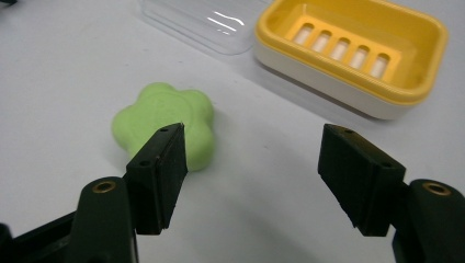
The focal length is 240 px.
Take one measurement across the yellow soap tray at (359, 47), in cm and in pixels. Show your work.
Actual size ≈ 12.6 cm
Opposite edges: (259, 18), (434, 77)
Apparent size = sqrt((434 - 259)^2 + (77 - 18)^2) = 185 px
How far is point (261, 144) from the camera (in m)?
0.173
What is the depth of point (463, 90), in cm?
19.7
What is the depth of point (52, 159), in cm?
16.8
